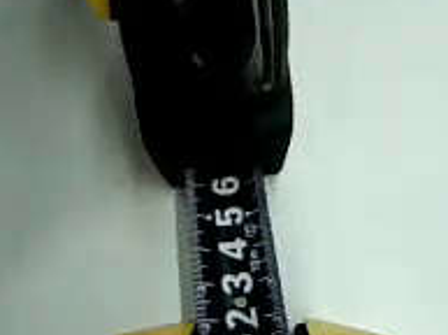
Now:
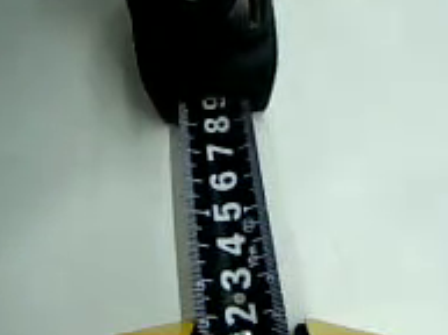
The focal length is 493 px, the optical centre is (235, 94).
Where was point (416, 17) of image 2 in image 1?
[435, 51]
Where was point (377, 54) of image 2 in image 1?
[395, 92]
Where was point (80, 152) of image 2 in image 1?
[82, 197]
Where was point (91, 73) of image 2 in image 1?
[95, 111]
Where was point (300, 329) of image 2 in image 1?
on the gripper
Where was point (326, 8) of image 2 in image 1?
[341, 42]
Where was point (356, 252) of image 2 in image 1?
[373, 307]
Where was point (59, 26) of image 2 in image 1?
[61, 59]
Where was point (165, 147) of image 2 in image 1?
[173, 194]
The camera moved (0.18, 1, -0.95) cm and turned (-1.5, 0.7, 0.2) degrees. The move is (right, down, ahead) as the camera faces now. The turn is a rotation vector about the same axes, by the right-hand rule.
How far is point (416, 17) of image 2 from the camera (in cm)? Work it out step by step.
Match in image 1: (435, 51)
Lens distortion: too large to triangulate
Depth ≈ 19.8 cm
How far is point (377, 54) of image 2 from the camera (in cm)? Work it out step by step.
Match in image 1: (395, 92)
Lens distortion: too large to triangulate
Depth ≈ 18.6 cm
